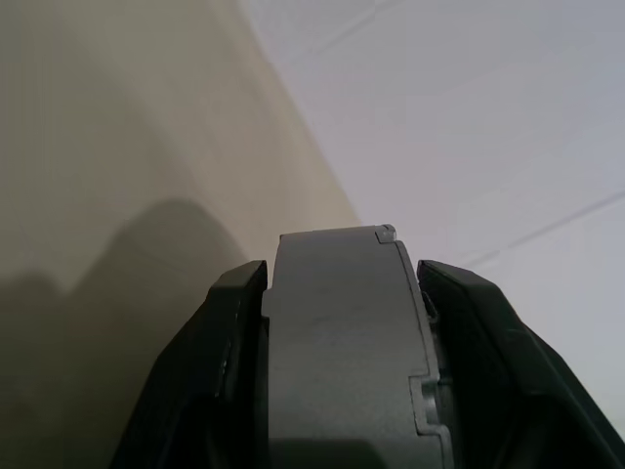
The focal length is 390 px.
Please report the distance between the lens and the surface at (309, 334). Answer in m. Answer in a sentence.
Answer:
The distance from the camera to the surface at (309, 334) is 0.069 m.
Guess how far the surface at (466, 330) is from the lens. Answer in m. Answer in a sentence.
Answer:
The surface at (466, 330) appears at a camera distance of 0.068 m.
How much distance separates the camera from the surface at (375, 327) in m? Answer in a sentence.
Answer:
The surface at (375, 327) sits 0.070 m from the camera.
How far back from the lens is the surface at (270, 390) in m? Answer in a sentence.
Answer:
The distance from the camera to the surface at (270, 390) is 0.064 m.
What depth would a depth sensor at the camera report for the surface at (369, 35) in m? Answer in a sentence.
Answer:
The camera sees the surface at (369, 35) at a depth of 0.435 m.
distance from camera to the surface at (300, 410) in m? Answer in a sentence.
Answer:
The camera is separated from the surface at (300, 410) by 0.061 m.
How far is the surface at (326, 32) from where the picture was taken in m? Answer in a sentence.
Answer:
The surface at (326, 32) lies at roughly 0.437 m from the camera.
